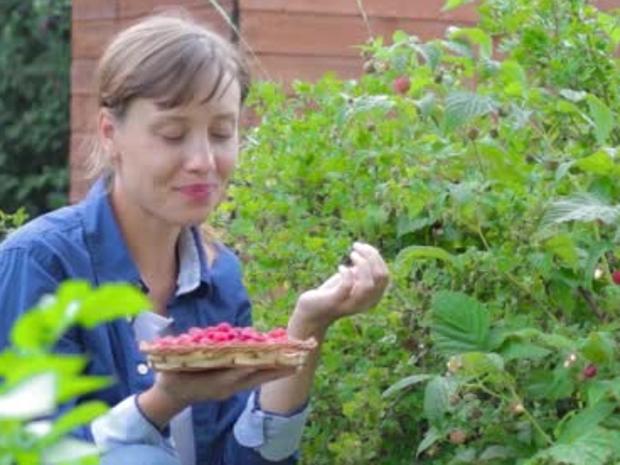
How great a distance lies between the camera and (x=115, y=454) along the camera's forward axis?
2.44 m

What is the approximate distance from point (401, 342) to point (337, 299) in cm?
36

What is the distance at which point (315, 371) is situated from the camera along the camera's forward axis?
295cm

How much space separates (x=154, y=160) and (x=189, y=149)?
57 millimetres

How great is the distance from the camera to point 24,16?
6.91 meters

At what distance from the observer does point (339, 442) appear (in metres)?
2.92

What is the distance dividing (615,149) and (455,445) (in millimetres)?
553

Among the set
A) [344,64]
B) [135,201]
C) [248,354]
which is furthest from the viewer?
[344,64]

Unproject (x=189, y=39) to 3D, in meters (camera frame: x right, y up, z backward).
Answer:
(-0.19, 0.30, -2.73)

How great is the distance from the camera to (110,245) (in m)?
2.77

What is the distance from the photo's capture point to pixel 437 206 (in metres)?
2.71

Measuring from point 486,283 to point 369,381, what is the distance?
0.25m

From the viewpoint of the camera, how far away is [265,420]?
9.15ft

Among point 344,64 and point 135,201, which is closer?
point 135,201

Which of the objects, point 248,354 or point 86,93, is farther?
point 86,93

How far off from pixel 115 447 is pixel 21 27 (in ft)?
15.1

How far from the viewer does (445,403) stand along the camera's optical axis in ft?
8.34

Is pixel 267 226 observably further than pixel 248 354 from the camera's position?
Yes

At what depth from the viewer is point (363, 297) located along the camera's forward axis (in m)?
2.56

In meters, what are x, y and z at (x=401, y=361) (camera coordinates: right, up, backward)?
(0.15, -0.21, -2.88)

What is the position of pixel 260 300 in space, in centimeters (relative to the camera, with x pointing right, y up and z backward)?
(-9, -12, -318)

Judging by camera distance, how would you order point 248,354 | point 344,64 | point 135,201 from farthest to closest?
point 344,64, point 135,201, point 248,354

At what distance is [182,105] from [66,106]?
13.6 feet
